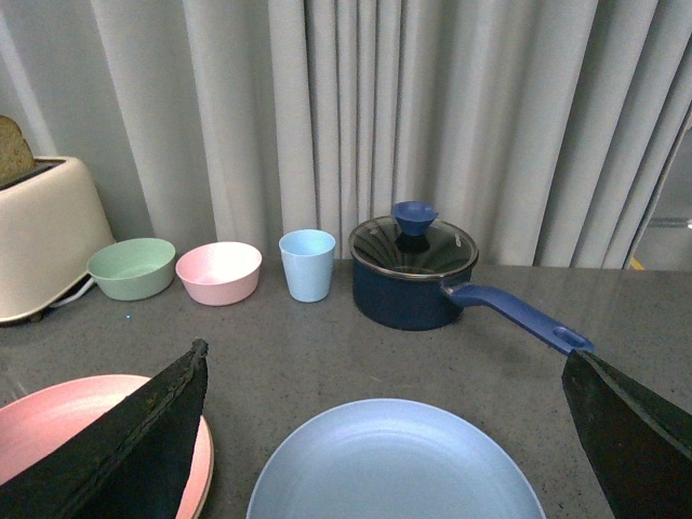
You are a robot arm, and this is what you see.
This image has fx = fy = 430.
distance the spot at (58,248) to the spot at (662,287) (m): 0.889
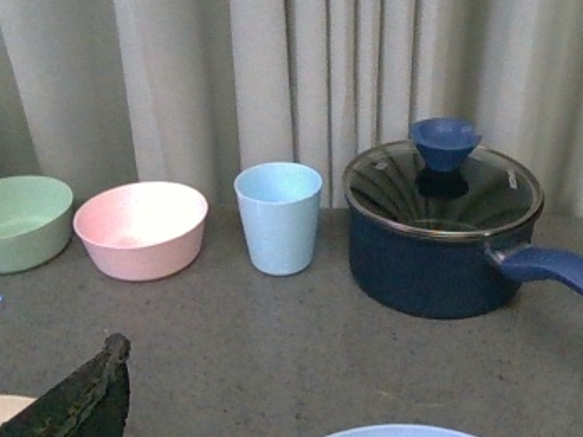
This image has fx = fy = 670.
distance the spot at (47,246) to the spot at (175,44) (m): 0.223
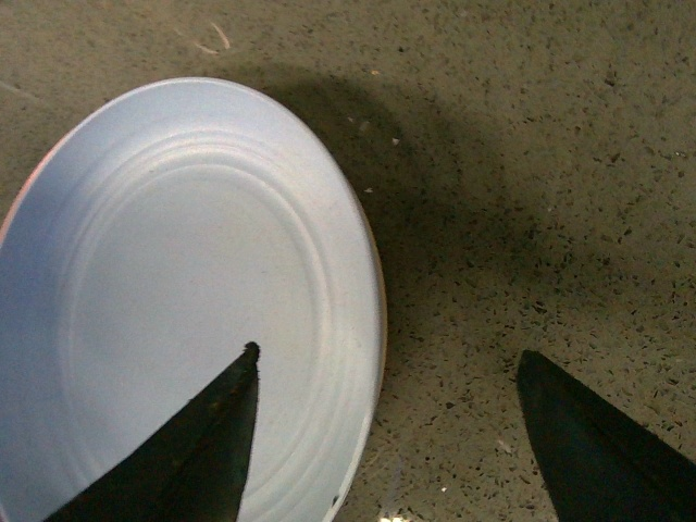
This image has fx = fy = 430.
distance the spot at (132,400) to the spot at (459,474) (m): 0.152
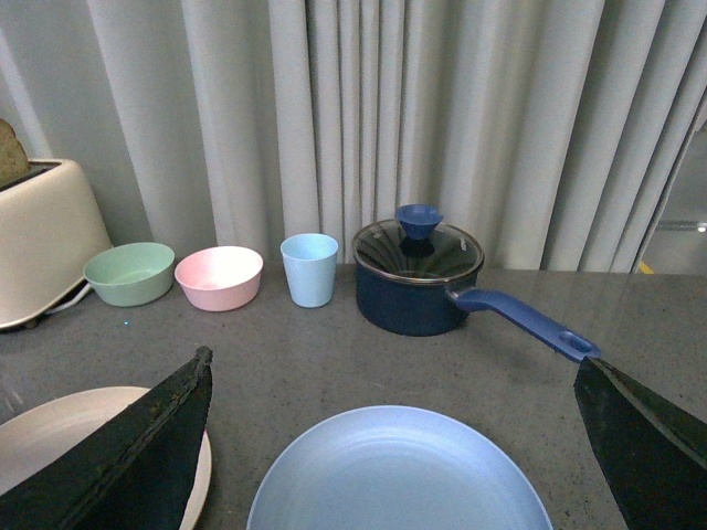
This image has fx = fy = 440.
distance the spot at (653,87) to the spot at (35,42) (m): 0.792
